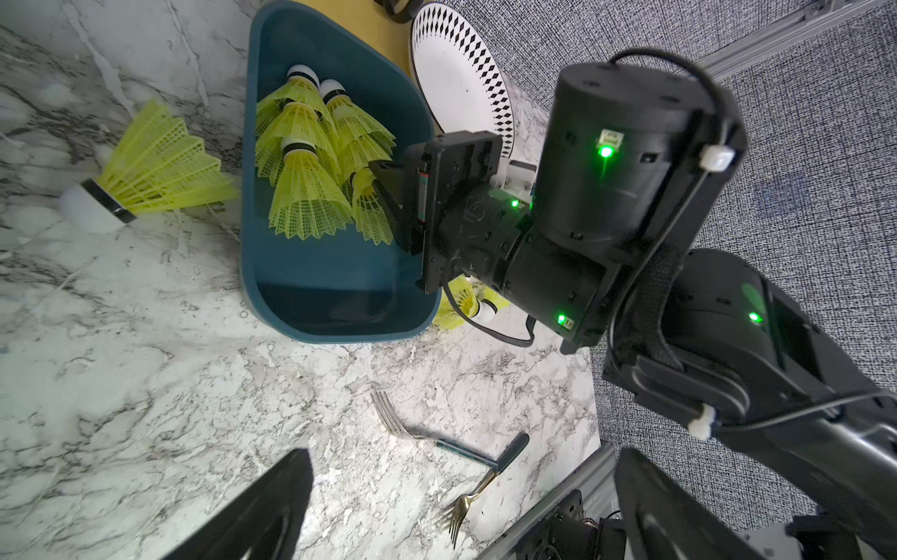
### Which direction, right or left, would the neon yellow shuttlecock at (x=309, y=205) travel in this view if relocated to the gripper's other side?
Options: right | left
right

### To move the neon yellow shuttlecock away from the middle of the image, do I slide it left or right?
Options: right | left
left

